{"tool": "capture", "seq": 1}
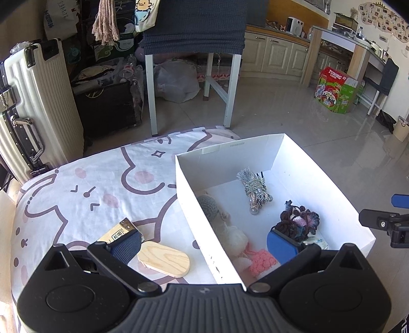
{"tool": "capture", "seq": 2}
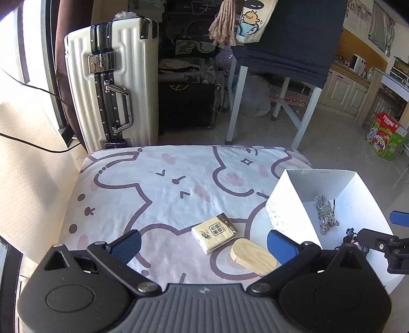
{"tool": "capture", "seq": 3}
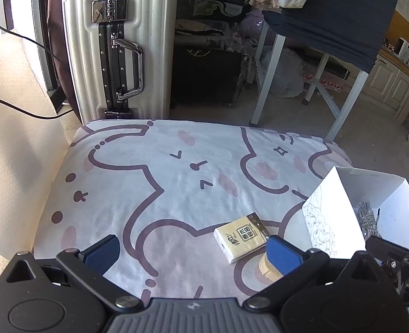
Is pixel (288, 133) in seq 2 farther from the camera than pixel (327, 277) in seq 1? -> Yes.
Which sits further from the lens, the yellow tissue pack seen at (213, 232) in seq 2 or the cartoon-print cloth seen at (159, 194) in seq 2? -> The cartoon-print cloth.
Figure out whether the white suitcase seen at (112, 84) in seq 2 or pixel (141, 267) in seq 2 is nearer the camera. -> Pixel (141, 267) in seq 2.
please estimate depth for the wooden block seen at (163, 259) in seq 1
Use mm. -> 292 millimeters.
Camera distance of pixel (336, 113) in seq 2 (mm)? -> 1503 millimeters.
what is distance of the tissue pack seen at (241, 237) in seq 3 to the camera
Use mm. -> 303 millimeters.
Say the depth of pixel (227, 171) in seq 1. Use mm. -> 408 millimeters.
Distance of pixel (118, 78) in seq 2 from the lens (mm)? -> 383 millimeters.
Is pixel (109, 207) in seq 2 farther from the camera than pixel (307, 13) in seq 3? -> No.
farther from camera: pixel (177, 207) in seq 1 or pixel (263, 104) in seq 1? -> Pixel (263, 104) in seq 1.
